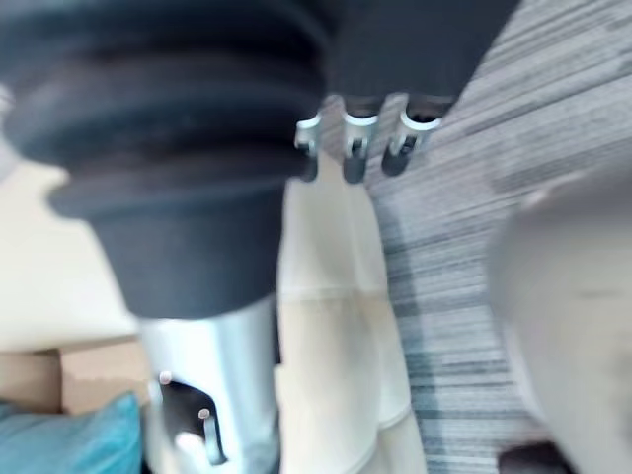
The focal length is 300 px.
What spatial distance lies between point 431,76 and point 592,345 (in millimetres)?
136

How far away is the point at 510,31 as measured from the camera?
1.854 feet

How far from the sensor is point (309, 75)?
6.5 centimetres

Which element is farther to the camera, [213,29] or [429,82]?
[429,82]

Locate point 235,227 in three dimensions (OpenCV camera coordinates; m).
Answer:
(-0.015, -0.004, 0.062)

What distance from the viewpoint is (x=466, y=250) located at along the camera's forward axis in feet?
1.873

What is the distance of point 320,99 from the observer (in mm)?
70

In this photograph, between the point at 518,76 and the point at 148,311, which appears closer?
the point at 148,311

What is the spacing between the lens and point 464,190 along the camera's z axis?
1.912 feet

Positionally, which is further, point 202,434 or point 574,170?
point 574,170

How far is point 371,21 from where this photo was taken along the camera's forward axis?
65 millimetres

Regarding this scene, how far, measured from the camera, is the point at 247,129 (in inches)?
2.47

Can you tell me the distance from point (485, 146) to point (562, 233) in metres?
0.512

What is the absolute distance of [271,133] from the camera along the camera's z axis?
0.223 ft

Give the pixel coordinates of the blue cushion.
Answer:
(70, 438)

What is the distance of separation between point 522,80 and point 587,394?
2.040ft

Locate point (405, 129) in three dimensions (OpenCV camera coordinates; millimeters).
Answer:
(47, -56, 142)

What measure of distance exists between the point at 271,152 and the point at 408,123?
0.096m
